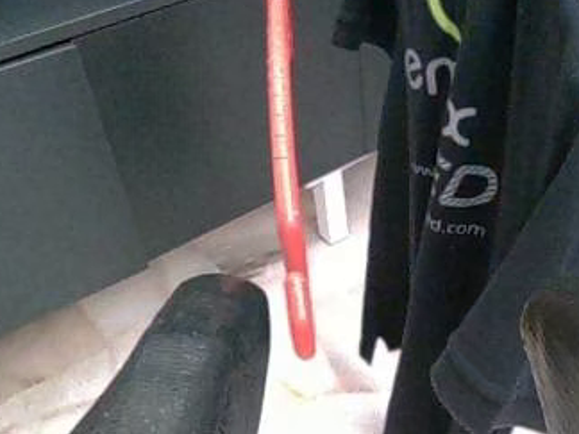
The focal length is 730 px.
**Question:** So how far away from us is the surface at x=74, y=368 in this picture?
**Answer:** approximately 113.3 cm

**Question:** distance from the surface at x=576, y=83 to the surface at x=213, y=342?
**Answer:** approximately 32.4 cm

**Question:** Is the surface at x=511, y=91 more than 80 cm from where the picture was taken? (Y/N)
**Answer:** N

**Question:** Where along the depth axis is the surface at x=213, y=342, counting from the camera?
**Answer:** approximately 7.5 cm

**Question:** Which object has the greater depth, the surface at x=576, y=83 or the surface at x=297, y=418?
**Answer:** the surface at x=297, y=418

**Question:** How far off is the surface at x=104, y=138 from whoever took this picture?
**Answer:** approximately 86.1 cm

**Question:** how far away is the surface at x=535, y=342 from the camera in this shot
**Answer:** approximately 9.7 cm

